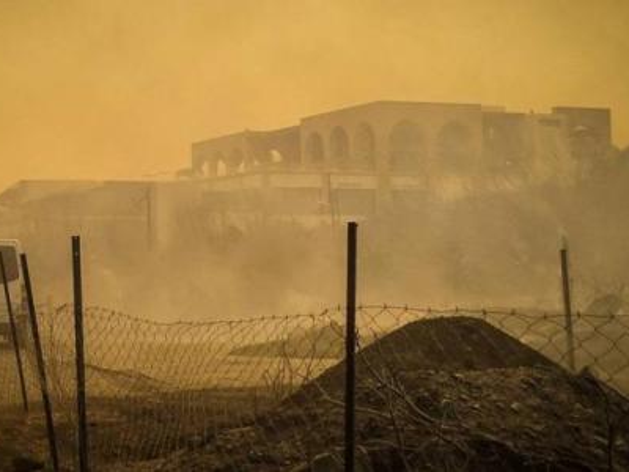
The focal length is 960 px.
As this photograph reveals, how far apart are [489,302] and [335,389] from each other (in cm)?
2885

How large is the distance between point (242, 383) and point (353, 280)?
11341 mm

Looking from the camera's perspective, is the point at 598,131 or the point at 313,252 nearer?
the point at 313,252

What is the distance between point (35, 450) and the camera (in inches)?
352

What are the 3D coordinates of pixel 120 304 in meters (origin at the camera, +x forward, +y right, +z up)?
(42.08, -8.59, -3.03)

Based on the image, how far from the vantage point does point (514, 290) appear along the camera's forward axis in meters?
37.9

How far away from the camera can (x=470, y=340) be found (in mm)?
10512

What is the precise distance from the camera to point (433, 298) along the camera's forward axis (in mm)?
38770

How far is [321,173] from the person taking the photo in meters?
48.0

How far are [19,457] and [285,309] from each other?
101 ft

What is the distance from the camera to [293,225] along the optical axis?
144 feet

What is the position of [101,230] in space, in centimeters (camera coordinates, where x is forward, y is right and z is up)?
(4564, -1023, 26)

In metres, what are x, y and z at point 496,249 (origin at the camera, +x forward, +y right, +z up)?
(40.42, 7.59, -0.56)

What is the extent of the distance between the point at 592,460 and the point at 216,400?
7.19m

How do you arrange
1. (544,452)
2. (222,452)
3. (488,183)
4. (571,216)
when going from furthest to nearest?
(488,183)
(571,216)
(222,452)
(544,452)

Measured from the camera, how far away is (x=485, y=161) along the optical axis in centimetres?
5140

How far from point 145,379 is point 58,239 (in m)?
31.6

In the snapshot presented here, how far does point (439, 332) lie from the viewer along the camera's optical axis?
1062 centimetres

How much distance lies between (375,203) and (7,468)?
40831mm

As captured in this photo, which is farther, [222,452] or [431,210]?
[431,210]

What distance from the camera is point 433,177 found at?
49461 millimetres

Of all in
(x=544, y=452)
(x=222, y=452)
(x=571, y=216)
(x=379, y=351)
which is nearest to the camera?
(x=544, y=452)

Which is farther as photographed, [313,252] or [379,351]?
[313,252]
